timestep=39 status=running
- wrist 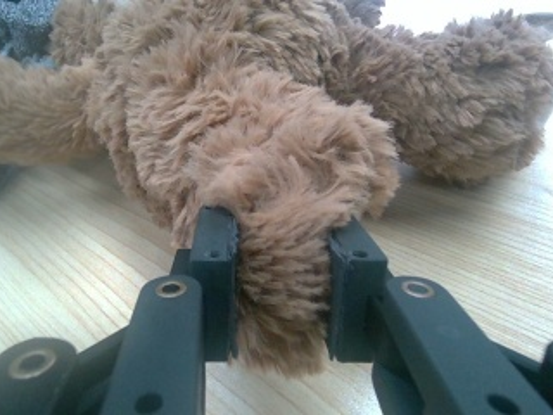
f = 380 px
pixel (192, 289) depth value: 6.7 centimetres
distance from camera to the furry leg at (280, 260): 8.5 centimetres
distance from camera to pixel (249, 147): 9.6 centimetres
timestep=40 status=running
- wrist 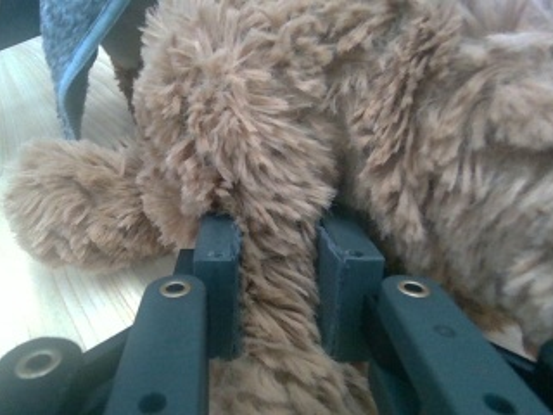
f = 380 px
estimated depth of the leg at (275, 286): 8.6 centimetres
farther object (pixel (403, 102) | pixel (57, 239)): pixel (57, 239)
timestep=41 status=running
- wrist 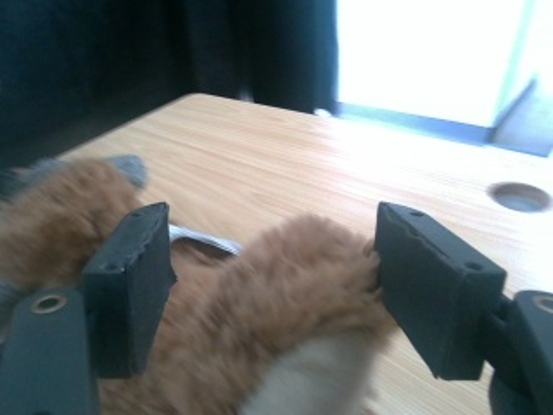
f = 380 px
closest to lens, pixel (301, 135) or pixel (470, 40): pixel (301, 135)
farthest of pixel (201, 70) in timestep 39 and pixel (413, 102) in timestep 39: pixel (413, 102) in timestep 39
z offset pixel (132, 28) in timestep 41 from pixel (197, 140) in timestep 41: 54.8 centimetres
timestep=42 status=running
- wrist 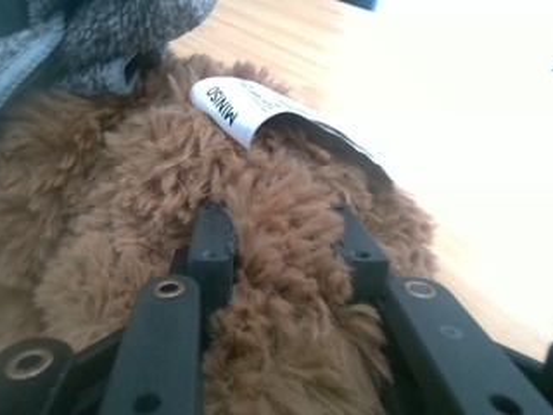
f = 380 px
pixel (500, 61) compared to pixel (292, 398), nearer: pixel (292, 398)
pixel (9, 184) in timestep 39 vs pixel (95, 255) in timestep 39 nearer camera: pixel (95, 255) in timestep 39
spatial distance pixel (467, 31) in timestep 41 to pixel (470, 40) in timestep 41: 3.9 centimetres
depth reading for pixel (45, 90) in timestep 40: 30.5 centimetres
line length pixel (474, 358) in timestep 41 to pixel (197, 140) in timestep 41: 49.5 centimetres
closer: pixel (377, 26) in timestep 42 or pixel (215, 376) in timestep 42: pixel (215, 376) in timestep 42
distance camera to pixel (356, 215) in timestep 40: 9.2 centimetres
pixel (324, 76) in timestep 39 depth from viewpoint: 17.1 centimetres
